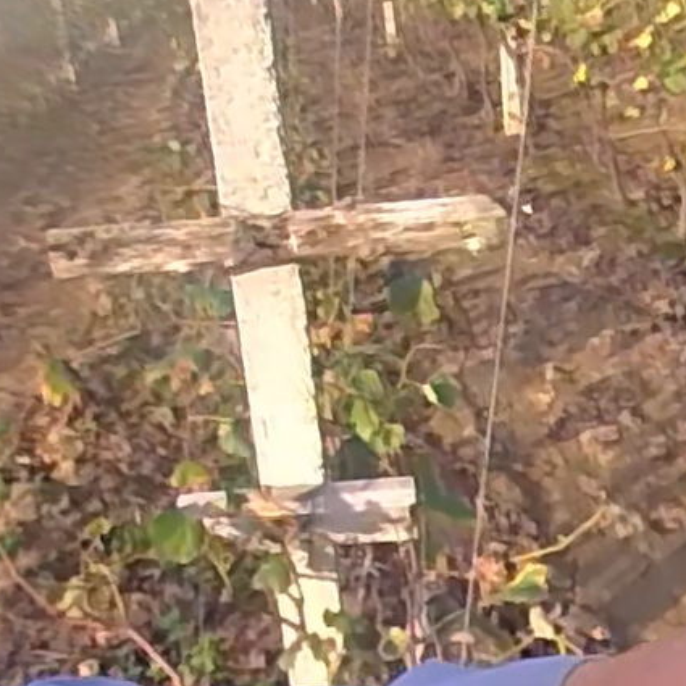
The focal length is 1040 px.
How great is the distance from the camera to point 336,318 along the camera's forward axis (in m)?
2.082

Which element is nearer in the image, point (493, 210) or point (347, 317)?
point (493, 210)

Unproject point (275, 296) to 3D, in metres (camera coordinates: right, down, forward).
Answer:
(-0.090, -0.062, 1.388)

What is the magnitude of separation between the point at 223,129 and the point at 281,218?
132 mm

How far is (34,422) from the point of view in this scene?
9.365 feet

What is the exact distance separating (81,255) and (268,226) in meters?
0.222

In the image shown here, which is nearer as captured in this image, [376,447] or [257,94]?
[257,94]

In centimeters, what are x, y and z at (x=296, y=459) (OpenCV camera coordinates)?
(-6.7, 16.7, 150.7)

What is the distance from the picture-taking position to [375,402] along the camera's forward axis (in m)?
1.410

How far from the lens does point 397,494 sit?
1.457m

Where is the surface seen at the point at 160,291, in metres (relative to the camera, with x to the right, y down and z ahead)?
(-0.387, -0.110, 2.223)

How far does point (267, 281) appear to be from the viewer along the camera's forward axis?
137.1 centimetres

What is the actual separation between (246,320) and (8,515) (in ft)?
4.593

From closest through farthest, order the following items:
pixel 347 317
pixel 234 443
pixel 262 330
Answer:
pixel 262 330 → pixel 234 443 → pixel 347 317

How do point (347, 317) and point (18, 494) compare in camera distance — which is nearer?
point (347, 317)

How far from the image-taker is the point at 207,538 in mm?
1302

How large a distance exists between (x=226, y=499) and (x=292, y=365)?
20.4cm

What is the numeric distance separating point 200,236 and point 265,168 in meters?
0.120

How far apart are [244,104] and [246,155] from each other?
67mm

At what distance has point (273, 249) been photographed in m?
1.268

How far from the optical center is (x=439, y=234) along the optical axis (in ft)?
4.266

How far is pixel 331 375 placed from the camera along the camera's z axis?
55.97 inches

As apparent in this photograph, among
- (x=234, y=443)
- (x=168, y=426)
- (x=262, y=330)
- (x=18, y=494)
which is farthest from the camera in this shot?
(x=168, y=426)
